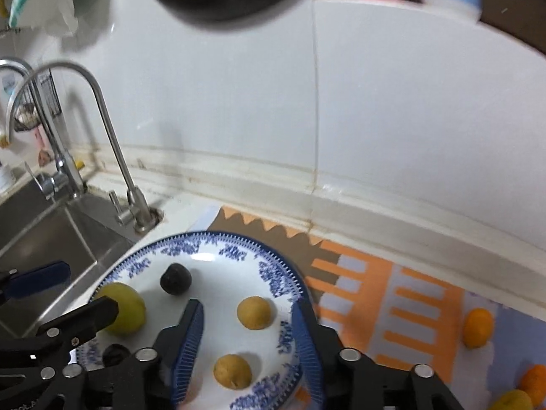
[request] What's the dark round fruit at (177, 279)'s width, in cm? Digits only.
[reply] 2.7
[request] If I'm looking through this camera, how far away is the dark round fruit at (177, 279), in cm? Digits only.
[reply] 23.1
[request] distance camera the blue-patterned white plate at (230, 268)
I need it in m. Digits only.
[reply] 0.254
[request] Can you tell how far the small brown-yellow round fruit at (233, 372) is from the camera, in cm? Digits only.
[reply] 15.9
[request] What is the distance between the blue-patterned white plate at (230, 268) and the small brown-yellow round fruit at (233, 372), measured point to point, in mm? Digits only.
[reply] 113
